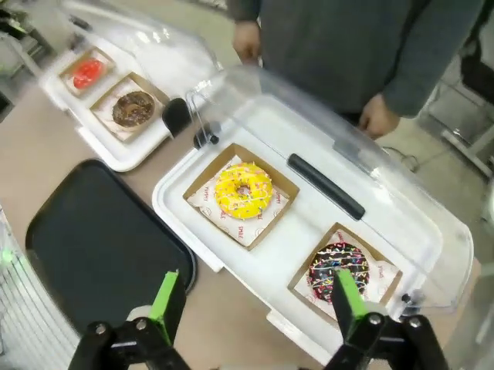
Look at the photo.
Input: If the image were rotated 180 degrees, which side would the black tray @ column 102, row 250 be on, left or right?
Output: right
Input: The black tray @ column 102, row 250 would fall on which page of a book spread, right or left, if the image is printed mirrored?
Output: right
